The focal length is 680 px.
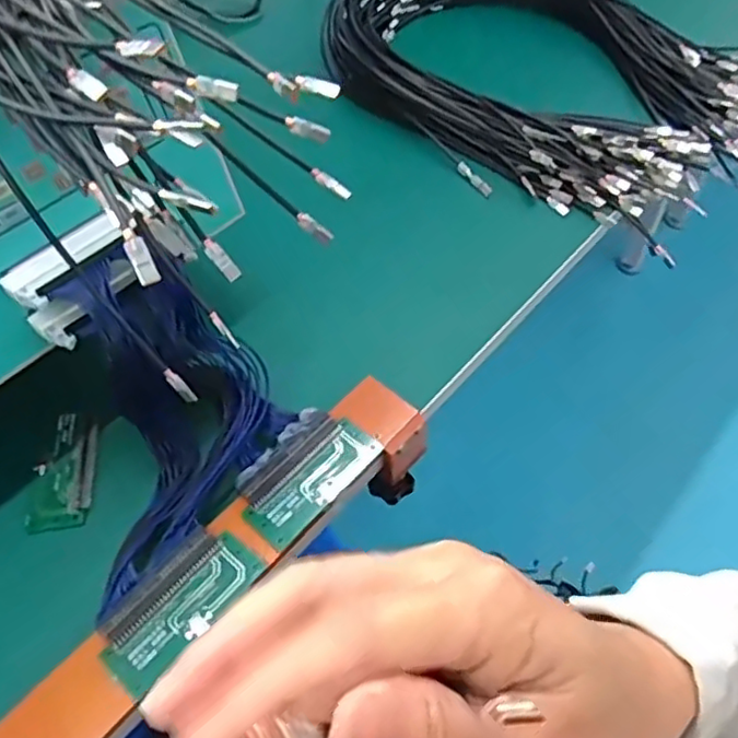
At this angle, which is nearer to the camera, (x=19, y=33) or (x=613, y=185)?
(x=19, y=33)

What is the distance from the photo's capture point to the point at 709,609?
0.903 ft

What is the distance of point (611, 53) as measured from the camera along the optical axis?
29.60 inches

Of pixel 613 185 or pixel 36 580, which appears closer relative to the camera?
pixel 36 580

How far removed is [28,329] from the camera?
42.3 centimetres

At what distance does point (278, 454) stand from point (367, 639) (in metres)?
0.316

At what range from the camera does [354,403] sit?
0.506 m

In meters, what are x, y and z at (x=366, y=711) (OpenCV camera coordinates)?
(0.000, 0.078, 0.159)

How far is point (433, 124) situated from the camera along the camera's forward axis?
0.669 metres

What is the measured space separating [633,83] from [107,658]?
0.732 m

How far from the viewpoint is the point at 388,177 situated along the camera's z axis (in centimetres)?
65.8

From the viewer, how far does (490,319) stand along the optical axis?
2.084ft

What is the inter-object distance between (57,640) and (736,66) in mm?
866

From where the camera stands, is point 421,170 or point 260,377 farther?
point 421,170

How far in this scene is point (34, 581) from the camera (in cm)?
53.7

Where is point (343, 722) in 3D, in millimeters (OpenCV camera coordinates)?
(-5, 79, 157)

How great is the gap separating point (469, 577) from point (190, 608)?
11.45 inches

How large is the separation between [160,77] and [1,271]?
0.539 feet

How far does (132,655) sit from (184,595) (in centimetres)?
4.1

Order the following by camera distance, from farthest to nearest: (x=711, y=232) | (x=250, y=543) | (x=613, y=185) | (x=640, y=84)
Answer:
(x=711, y=232)
(x=640, y=84)
(x=613, y=185)
(x=250, y=543)

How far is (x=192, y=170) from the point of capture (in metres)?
0.488

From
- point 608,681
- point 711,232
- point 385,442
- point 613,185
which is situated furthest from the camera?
point 711,232

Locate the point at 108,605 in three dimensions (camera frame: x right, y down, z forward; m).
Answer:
(-0.156, 0.141, 0.423)
